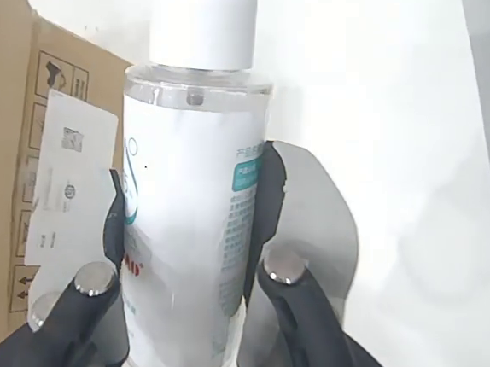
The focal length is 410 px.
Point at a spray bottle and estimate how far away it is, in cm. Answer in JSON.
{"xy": [195, 105], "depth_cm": 9.5}
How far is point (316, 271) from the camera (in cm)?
9.1
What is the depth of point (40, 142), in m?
0.279
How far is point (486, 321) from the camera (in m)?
0.248
